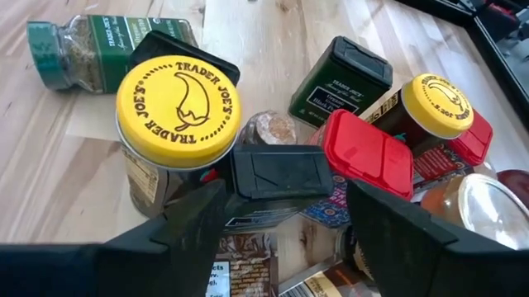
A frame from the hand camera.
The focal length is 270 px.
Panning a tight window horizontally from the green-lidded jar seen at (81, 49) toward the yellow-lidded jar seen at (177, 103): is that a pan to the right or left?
right
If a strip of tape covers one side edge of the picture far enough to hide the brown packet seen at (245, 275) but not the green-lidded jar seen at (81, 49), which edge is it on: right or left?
right
